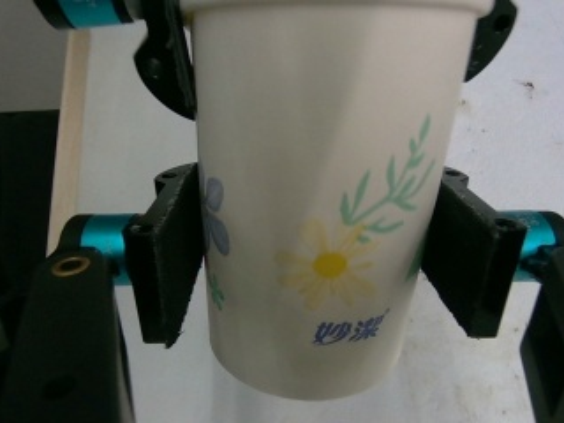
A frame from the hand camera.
Query: is point (50, 191) closer than 5.8 inches to the camera
A) No
B) Yes
Result: A)
Query: Tell me: point (506, 325) or point (305, 249), which is nearer the camera?
A) point (506, 325)
B) point (305, 249)
Result: B)
Query: Tell me the distance between the camera and point (480, 113).
A) 8.8 inches
B) 13.5 inches
C) 20.7 inches
D) 5.7 inches
Result: A)
Query: How far from the camera would you say point (4, 166) is?
A) 5.6 inches
B) 10.8 inches
Result: B)
Query: Camera distance of point (23, 37)?
A) 21.9 inches
B) 13.1 inches
C) 36.8 inches
Result: C)
Query: distance camera point (496, 381)
A) 28.2 inches
B) 57.6 inches
C) 6.7 inches
D) 13.8 inches
Result: C)
Query: Measure the straight-line distance from point (480, 113) to point (4, 166).
A) 12.7 inches
B) 114.6 inches
C) 55.0 inches
D) 26.4 inches
Result: A)
Query: Estimate the real-world distance between point (496, 381) and point (23, 37).
A) 22.5 inches
B) 11.0 inches
C) 46.4 inches
Result: C)
